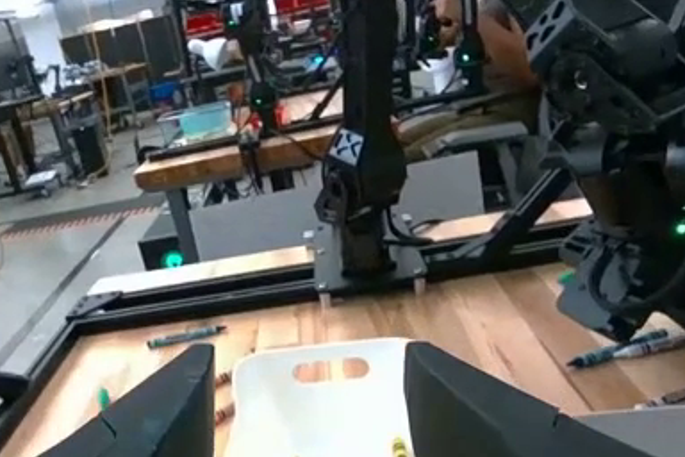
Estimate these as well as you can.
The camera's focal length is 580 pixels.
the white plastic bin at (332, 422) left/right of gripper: Right
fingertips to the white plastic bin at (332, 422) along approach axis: 279 mm
